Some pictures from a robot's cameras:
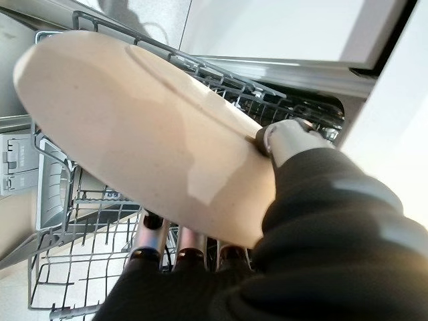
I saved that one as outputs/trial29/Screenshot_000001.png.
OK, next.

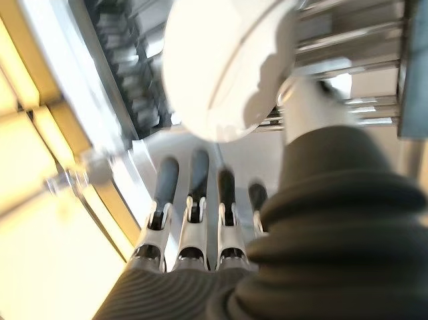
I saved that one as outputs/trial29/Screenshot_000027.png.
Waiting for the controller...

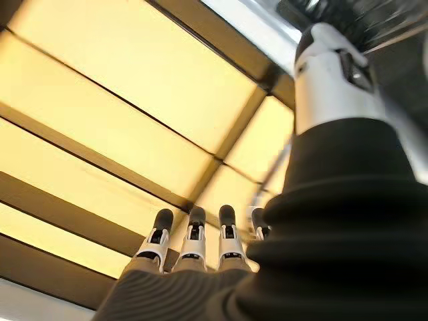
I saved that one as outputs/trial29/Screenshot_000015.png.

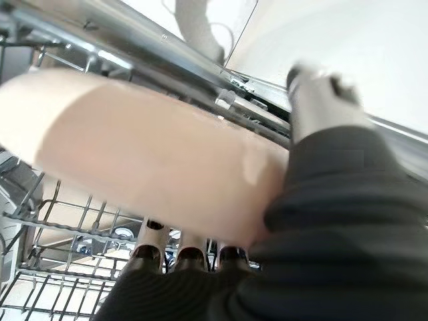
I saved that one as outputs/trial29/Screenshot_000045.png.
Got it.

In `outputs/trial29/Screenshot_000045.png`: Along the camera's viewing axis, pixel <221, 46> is 62.6 cm out.
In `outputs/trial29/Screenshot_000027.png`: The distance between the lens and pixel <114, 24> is 29.4 cm.
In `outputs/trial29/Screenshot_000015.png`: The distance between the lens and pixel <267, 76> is 55.3 cm.
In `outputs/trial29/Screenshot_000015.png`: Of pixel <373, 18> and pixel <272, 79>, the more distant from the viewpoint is pixel <272, 79>.
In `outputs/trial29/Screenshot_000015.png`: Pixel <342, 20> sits 41.0 cm from the camera.
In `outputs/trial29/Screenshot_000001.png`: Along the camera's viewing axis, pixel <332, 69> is 26.2 cm out.
